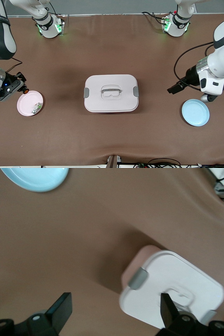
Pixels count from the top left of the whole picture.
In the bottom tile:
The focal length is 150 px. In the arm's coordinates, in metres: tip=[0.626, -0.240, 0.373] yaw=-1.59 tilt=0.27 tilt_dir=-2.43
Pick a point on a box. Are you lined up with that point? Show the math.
Box: at (173, 289)
Going straight down, the gripper lands at: (102, 232)
Gap right in the picture ≈ 0.198 m
Gap up in the picture ≈ -0.160 m
Picture right, in the arm's axes = (cos(yaw), sin(yaw)) = (cos(-1.59), sin(-1.59)) = (-0.019, -1.000)
Picture up, in the arm's axes = (-sin(yaw), cos(yaw)) = (1.000, -0.019)
Move = gap right × picture right + gap up × picture up = 0.198 × (-0.019, -1.000) + (-0.160) × (1.000, -0.019) = (-0.164, -0.195) m
Goal = tip + move = (0.626, -0.240) + (-0.164, -0.195) = (0.462, -0.435) m
Length of the move = √((-0.164)² + (-0.195)²) = 0.255 m
Lined up (within 0.02 m)? 0.255 ≥ 0.02, so no
